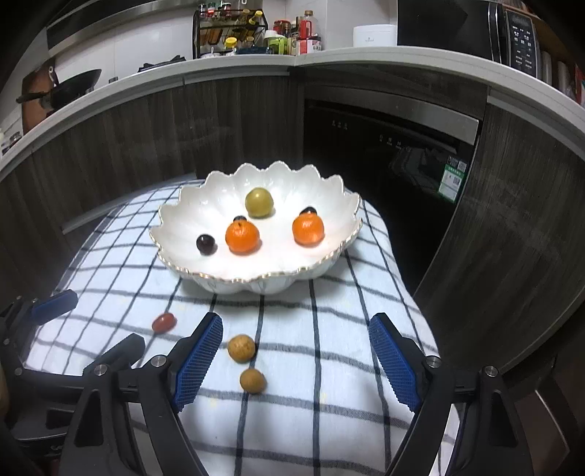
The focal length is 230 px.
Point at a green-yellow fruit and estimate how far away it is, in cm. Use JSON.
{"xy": [259, 200], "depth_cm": 35.5}
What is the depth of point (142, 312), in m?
0.233
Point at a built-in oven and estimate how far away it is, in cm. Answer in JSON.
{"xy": [405, 152], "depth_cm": 42.6}
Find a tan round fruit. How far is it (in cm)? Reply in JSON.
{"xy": [240, 346], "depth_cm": 19.0}
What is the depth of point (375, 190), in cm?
56.5
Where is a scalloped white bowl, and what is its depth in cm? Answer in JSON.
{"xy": [206, 209], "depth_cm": 36.8}
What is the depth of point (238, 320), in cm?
23.6
